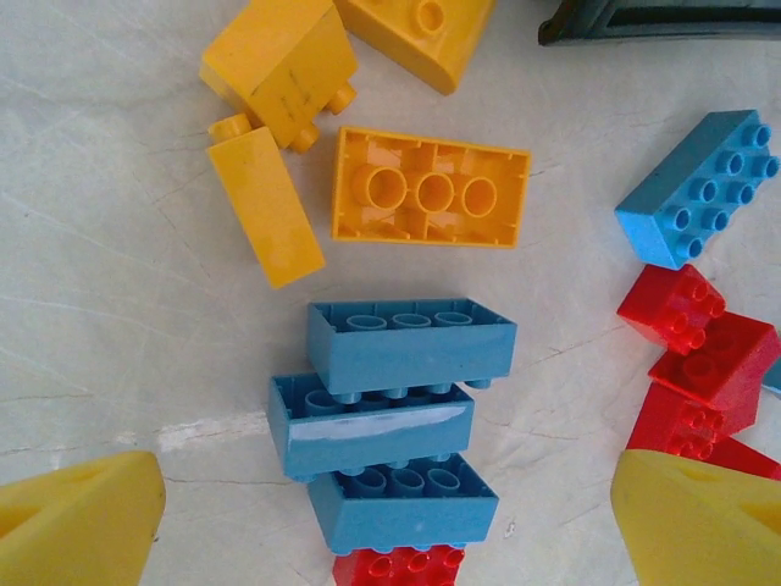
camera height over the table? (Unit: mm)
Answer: 154 mm
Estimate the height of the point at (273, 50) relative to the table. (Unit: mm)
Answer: 31 mm
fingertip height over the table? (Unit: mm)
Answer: 81 mm
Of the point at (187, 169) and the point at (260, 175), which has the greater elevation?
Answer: The point at (260, 175)
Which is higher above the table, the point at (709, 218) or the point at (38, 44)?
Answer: The point at (709, 218)
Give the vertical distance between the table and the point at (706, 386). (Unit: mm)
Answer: 26 mm
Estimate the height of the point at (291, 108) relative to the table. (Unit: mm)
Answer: 23 mm
